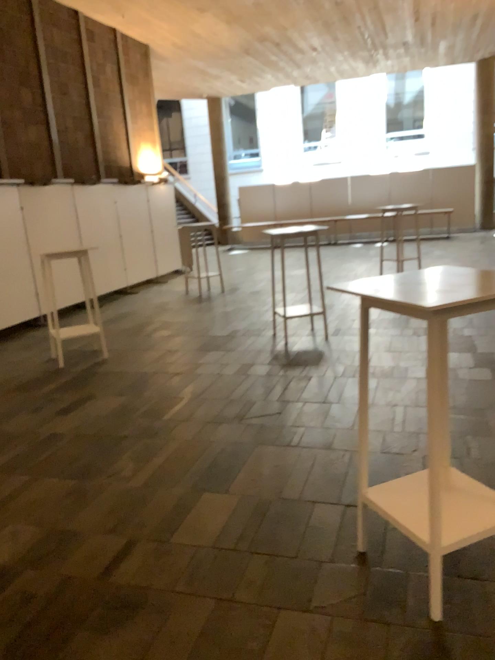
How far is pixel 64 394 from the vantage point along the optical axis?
4707 mm

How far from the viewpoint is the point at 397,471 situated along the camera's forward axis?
3.05 m

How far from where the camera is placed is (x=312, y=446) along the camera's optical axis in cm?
347

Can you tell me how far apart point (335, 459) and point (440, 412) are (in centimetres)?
116

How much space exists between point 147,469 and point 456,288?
7.16ft

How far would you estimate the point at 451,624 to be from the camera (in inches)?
78.8

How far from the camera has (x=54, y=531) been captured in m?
2.77

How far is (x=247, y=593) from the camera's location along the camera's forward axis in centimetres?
221

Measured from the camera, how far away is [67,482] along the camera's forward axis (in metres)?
3.26

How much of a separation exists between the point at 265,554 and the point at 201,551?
293 millimetres

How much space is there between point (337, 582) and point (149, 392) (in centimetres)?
273

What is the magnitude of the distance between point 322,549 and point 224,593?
0.49 m

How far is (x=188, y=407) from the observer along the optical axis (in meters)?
4.27

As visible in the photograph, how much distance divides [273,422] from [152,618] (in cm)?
188

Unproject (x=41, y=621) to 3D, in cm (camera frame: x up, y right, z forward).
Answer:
(-116, -80, 217)

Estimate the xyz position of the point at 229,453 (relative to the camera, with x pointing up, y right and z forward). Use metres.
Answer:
(-0.81, -0.10, 3.44)

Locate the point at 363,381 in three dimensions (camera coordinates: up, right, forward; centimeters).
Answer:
(-29, 58, 278)

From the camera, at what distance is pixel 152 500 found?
299 centimetres
